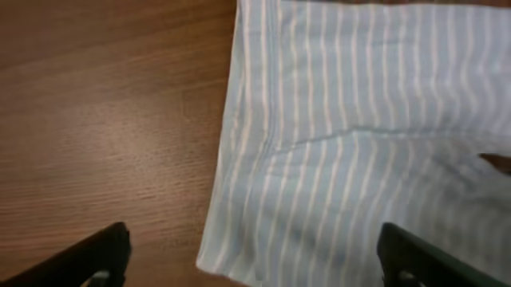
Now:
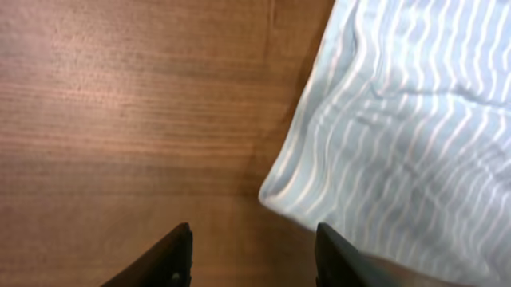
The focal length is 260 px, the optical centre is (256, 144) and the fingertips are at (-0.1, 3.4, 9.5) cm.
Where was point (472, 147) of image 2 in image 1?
[393, 178]
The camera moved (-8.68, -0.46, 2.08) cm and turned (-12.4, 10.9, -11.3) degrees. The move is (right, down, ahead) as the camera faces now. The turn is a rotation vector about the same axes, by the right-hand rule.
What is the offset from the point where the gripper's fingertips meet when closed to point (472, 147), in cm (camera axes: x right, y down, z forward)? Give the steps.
Match in image 1: (393, 178)
Lens distortion: small
With the camera's turn undone = (393, 178) rotated by (12.4, -10.9, 11.3) degrees = (331, 141)
Shift in x = 331 - 472 = -141 px
Pixels from centre = 331 - 256 = 75 px
Depth = (focal length × move right - pixels from centre × move ahead) / shift = (260 × (-8.68) - 75 × 2.08) / (-141) = (-2256.8 - 156) / (-141) = -2412.8 / (-141) = 17.1 cm
Right of the camera ≈ 14.4 cm
Down from the camera ≈ 0.2 cm
From the fingertips = (right, down, depth) - fingertips = (14.4, 0.2, 17.1) - (-0.1, 3.4, 9.5) = (14.5, -3.2, 7.6) cm
Between the fingers? no
